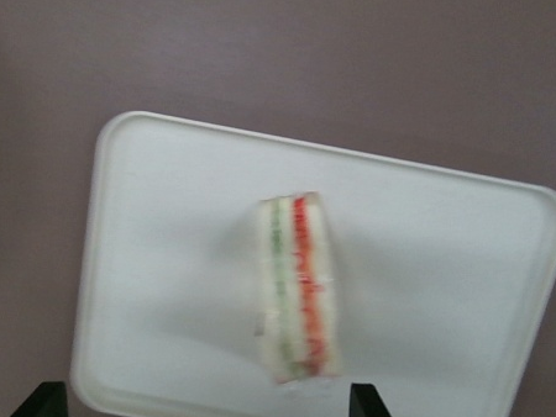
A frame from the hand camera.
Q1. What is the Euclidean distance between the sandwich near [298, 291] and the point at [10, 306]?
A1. 26 cm

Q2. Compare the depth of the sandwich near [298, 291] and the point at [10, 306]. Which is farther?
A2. the point at [10, 306]

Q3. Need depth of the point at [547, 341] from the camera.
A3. 42 cm

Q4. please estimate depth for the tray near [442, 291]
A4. 41 cm

